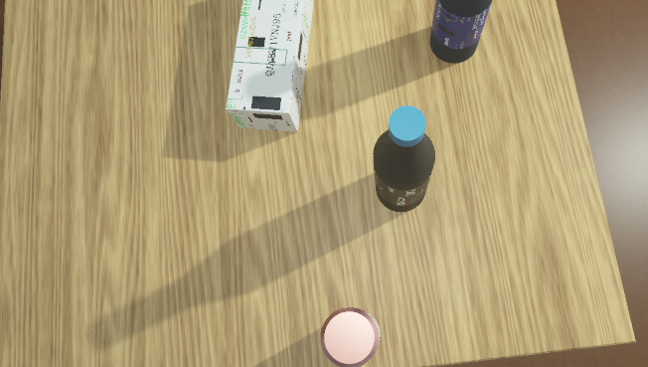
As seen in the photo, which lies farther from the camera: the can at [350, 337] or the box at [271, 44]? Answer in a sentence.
The box is farther.
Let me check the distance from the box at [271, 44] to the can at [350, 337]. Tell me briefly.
Just about 345 millimetres.
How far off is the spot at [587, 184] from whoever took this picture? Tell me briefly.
669 millimetres.
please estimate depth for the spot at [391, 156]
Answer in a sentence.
The camera is 523 millimetres from the spot at [391, 156].
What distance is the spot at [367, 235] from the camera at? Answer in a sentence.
Its depth is about 683 millimetres.
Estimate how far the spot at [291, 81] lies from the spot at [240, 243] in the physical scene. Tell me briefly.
Approximately 199 millimetres.
